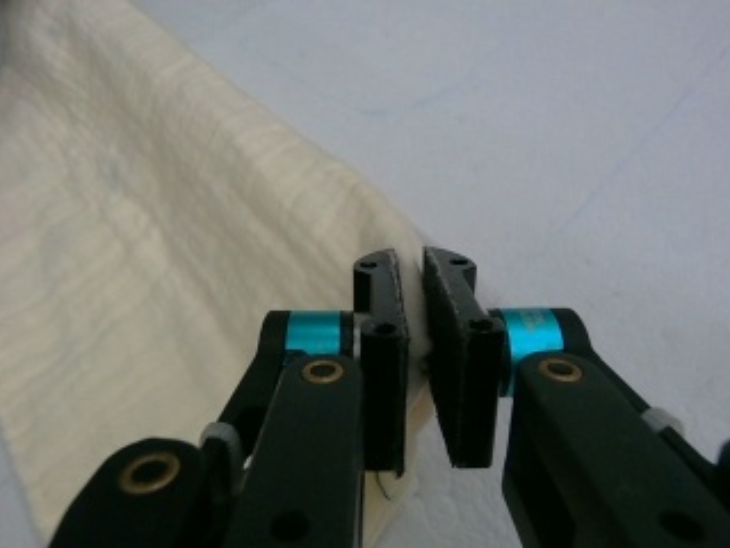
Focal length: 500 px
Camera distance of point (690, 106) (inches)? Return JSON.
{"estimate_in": 6.7}
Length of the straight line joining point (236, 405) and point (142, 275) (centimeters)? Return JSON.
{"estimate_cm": 13.4}
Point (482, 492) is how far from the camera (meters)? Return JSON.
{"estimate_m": 0.127}
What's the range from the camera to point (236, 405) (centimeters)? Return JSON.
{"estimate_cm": 7.1}
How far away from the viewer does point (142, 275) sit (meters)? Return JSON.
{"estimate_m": 0.187}
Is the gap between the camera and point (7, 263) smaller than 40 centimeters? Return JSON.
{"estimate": true}
